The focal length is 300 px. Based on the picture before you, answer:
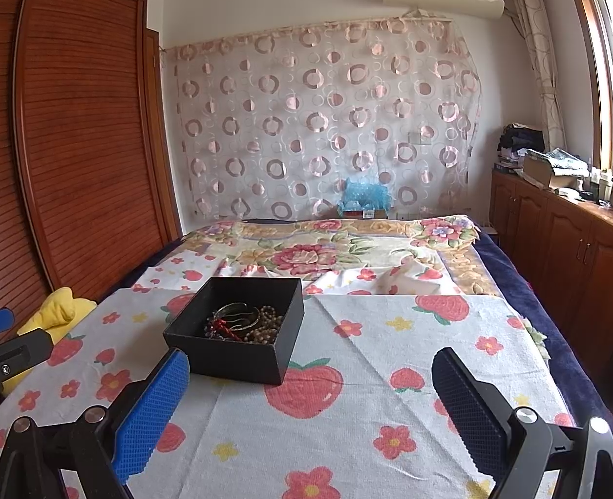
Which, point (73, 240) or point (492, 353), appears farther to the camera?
point (73, 240)

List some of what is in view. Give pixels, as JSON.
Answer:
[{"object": "box", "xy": [238, 328]}]

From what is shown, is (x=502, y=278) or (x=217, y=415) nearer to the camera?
(x=217, y=415)

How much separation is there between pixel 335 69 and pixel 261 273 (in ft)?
5.164

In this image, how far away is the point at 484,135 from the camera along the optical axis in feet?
5.891

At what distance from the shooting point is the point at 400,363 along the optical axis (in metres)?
0.293

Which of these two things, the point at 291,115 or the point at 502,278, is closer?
the point at 502,278

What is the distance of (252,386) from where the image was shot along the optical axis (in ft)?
0.925

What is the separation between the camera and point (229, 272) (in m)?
1.129

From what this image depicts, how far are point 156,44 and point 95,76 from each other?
1.401 meters

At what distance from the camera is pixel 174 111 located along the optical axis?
81.08 inches

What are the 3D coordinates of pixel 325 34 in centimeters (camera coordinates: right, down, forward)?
(12.3, -151.7, 171.9)

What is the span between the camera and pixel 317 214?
88.16 inches

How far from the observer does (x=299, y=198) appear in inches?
87.19

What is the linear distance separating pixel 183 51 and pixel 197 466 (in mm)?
2578

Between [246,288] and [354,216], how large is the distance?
1672 millimetres

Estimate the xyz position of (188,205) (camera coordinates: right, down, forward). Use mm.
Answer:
(-980, -371, 2354)

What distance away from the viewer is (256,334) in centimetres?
32.0
